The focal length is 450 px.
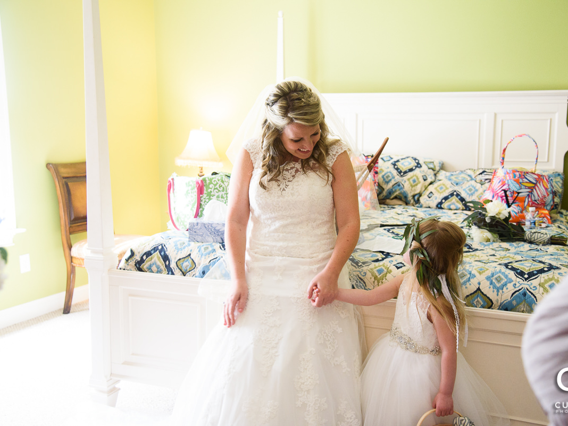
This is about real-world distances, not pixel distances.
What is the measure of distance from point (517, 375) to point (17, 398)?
221 cm

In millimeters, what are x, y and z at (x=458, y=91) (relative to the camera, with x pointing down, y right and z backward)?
(-921, 1317, -3394)

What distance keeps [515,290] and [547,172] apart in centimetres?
187

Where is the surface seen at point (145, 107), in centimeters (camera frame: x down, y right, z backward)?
(-96, -125, -416)

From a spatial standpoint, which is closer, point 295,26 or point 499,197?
point 499,197

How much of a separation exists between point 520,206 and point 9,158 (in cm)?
318

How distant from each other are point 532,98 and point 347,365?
2639 millimetres

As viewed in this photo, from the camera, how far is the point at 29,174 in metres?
3.14

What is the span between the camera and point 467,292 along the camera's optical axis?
1512 mm

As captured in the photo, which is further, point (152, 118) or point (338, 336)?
point (152, 118)

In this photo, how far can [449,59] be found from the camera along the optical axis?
339 cm

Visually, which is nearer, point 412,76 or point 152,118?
point 412,76

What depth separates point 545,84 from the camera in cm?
317

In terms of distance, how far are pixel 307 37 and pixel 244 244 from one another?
2676 mm

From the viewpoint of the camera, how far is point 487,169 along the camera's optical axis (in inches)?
123

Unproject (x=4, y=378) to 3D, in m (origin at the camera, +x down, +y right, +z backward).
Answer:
(0.86, -1.44, -2.39)

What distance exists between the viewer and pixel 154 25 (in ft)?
13.8

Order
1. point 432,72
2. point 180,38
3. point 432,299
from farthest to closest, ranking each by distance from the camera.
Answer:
point 180,38 > point 432,72 > point 432,299

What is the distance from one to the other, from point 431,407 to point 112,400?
138 centimetres

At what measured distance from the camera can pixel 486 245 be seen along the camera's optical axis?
196 cm

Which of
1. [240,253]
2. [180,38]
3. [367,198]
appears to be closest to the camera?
[240,253]

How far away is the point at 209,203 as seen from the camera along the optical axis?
2065 millimetres

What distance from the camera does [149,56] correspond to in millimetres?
4167
